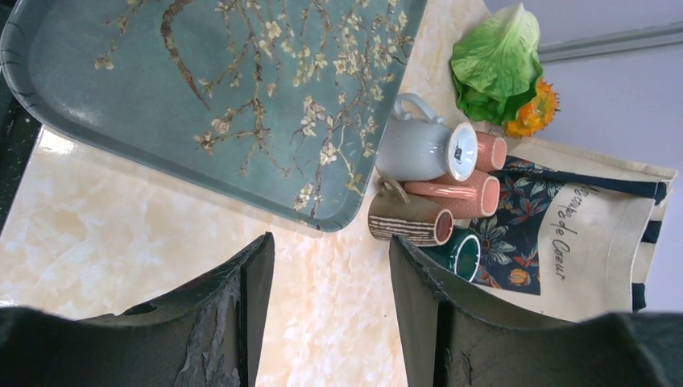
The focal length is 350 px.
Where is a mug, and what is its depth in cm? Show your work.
Pixel: (404, 215)
Edge pixels: (370, 204), (452, 229)
Size in pixels = sqrt((452 - 370)^2 + (229 - 204)^2) = 86 px
Real size: about 10.0 cm
Distance = focal length * real size / size in pixels = 350 * 10.0 / 86 = 40.7 cm
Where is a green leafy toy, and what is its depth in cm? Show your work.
Pixel: (496, 68)
Edge pixels: (452, 68), (539, 61)
Size in pixels = sqrt((539 - 452)^2 + (68 - 61)^2) = 87 px
Real size: about 12.0 cm
Distance = focal length * real size / size in pixels = 350 * 12.0 / 87 = 48.3 cm
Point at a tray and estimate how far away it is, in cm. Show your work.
Pixel: (235, 92)
Edge pixels: (35, 115), (387, 115)
Size in pixels = 387 - 35 = 352 px
Real size: about 31.5 cm
Distance = focal length * real size / size in pixels = 350 * 31.5 / 352 = 31.3 cm
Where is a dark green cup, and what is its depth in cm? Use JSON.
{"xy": [456, 254], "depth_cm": 42.8}
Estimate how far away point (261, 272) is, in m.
0.120
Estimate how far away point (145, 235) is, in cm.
26.0
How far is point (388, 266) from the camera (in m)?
0.475
